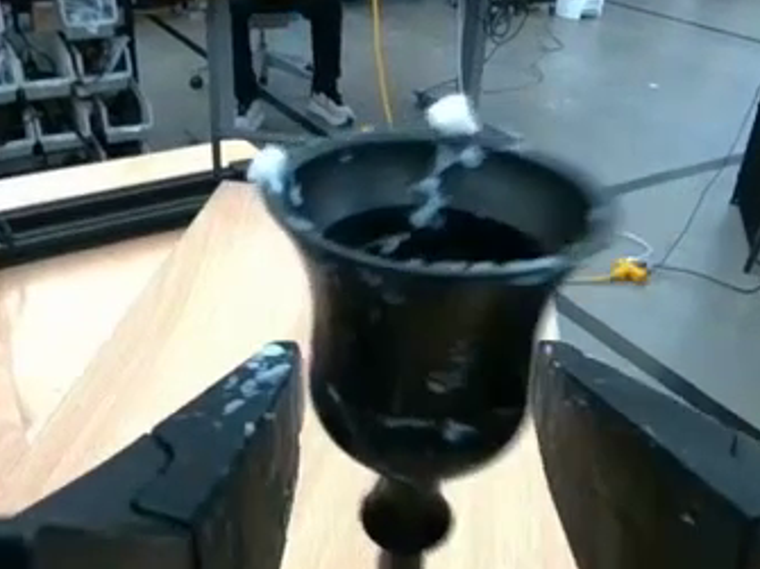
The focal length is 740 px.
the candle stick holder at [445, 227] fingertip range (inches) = 0.9
